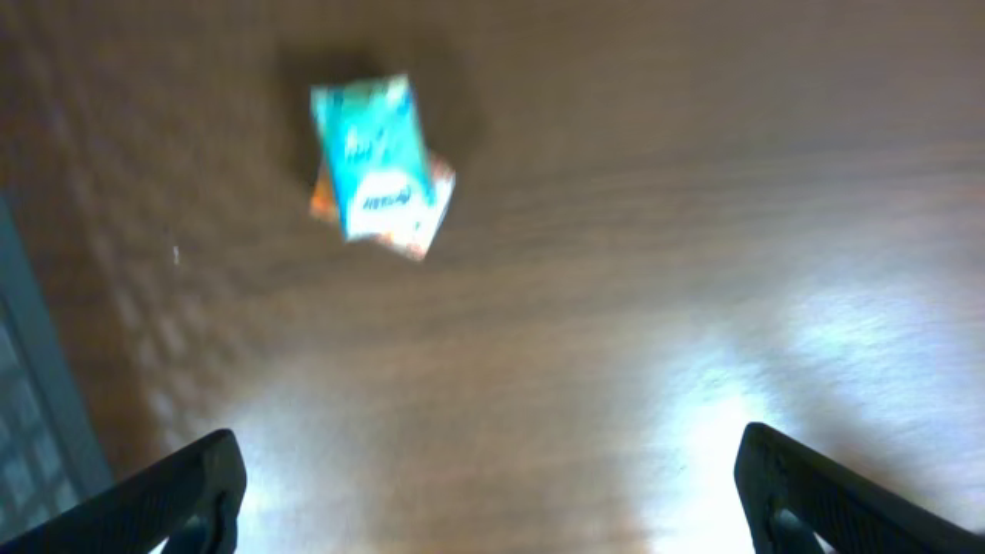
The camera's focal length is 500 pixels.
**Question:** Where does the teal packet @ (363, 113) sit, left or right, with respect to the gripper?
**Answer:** Left.

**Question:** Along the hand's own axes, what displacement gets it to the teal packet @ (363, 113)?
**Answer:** Left: 0.068 meters / up: 0.035 meters / forward: 0.202 meters.

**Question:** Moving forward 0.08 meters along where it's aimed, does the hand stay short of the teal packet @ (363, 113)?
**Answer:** Yes.

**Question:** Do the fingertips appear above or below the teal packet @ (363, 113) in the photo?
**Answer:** Below.

